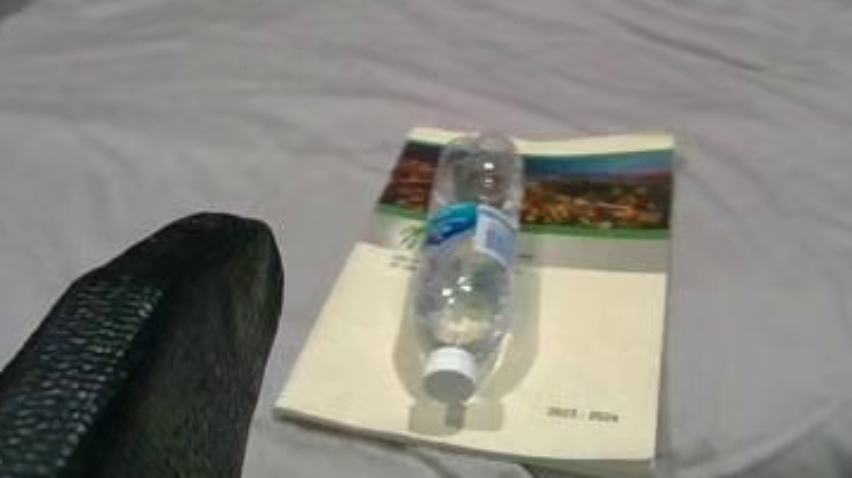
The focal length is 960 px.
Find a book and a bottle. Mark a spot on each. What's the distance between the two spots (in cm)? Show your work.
Book: at (569, 398), depth ≈ 50.2 cm
Bottle: at (462, 287), depth ≈ 51.9 cm
Offset across the image ≈ 8.0 cm
Depth offset = 51.9 − 50.2 = 1.7 cm
Distance = √(offset across the image² + depth offset²) = √(8.0² + 1.7²) = 8.2 cm
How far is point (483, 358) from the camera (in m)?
0.511
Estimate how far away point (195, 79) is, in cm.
78.6
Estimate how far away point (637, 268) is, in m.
0.582
